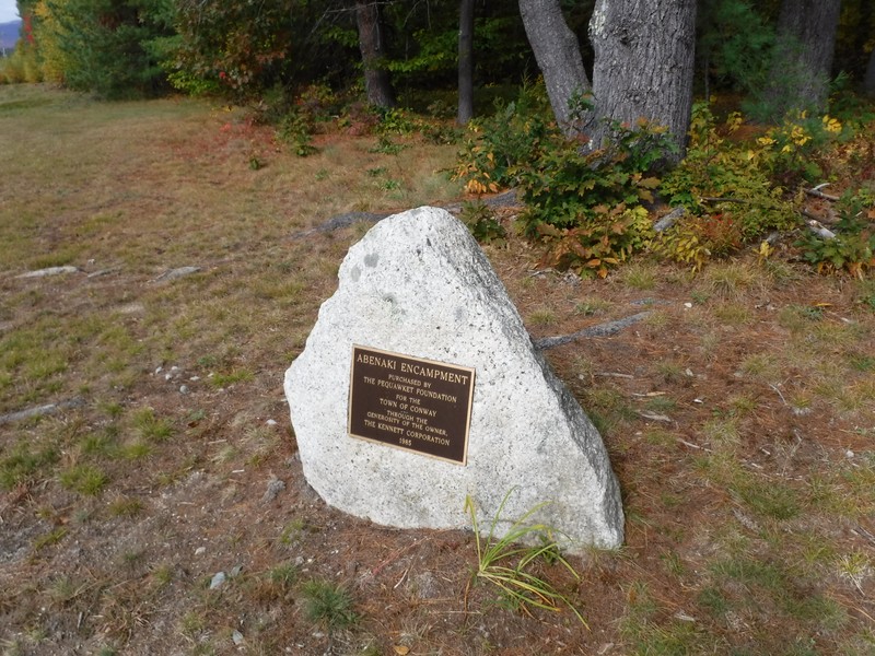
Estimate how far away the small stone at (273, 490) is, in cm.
335.9
